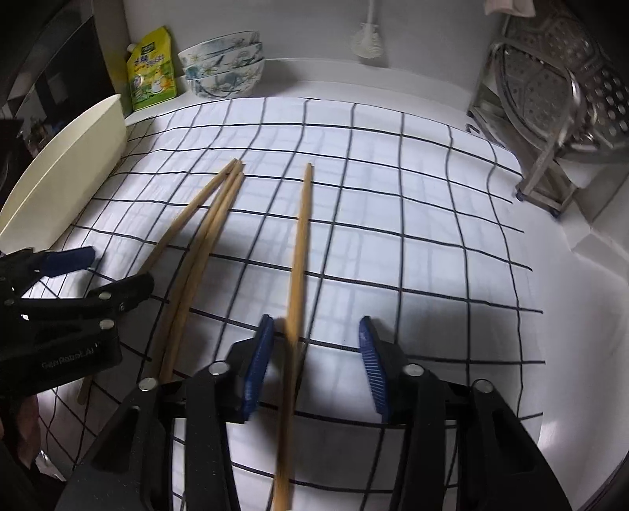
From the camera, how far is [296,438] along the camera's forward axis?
0.322 ft

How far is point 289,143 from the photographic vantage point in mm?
208

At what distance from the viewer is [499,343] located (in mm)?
116

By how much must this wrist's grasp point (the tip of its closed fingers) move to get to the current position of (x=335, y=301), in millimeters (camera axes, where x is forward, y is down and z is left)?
(5, -18, -9)

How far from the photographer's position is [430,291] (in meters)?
0.14

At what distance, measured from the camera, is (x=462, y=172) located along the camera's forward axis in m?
0.19

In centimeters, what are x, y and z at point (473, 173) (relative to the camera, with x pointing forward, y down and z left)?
(18.3, -9.1, -15.1)

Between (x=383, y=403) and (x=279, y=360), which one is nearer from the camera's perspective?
(x=383, y=403)

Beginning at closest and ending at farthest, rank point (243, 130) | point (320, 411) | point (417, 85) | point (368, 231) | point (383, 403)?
point (383, 403), point (320, 411), point (368, 231), point (243, 130), point (417, 85)

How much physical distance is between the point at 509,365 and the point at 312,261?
0.15 metres

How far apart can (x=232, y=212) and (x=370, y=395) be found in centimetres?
14.9

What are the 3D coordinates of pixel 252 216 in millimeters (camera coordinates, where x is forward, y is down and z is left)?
(164, -37, 45)

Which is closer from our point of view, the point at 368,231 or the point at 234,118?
the point at 368,231

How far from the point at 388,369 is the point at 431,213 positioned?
0.13 meters

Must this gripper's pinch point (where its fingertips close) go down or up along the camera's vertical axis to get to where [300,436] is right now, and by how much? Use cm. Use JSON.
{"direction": "down", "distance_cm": 4.6}

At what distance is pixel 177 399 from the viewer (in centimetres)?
6.3

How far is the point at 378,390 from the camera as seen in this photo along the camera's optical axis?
7.9 centimetres

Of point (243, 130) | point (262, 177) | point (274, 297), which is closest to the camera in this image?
point (274, 297)

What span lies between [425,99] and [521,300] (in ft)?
1.14

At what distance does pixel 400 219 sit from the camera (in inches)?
6.37

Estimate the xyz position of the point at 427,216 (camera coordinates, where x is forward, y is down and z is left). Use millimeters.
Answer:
(164, -39, -83)

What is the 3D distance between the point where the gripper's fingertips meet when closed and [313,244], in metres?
0.06

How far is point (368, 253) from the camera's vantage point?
0.487 ft

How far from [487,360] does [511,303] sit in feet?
0.16

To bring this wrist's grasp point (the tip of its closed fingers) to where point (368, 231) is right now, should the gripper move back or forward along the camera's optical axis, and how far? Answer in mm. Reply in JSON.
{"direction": "forward", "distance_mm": 28}

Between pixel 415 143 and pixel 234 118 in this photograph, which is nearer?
pixel 415 143

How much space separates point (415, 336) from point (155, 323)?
156 millimetres
